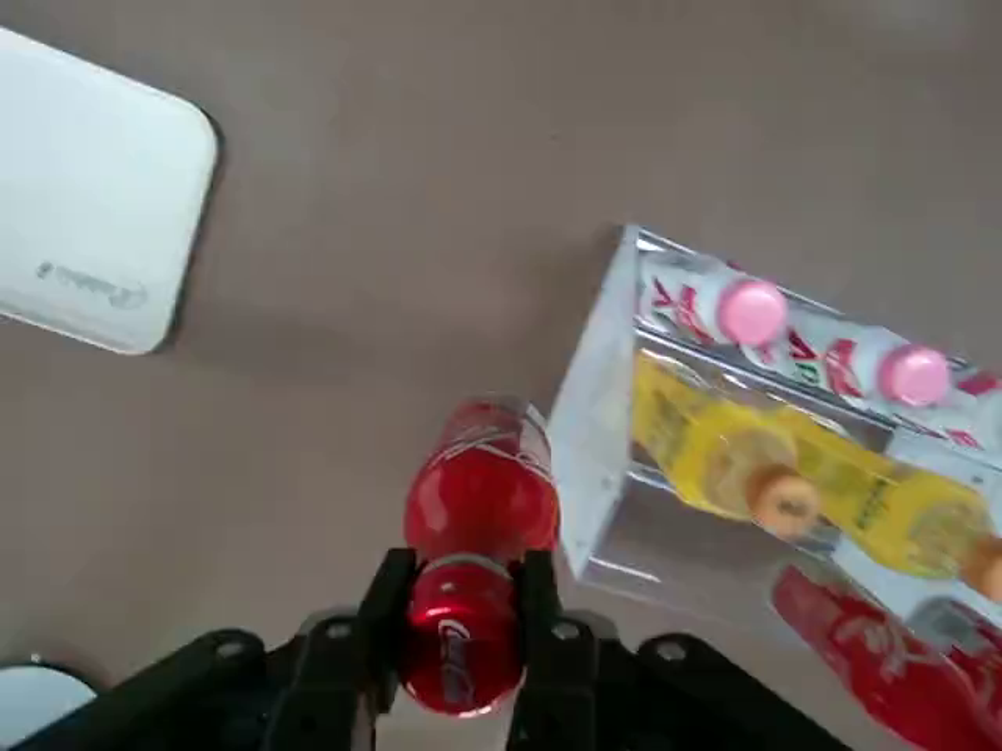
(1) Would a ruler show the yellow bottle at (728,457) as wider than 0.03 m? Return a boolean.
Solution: true
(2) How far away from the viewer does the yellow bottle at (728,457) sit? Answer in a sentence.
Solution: The range from the camera to the yellow bottle at (728,457) is 12.0 in.
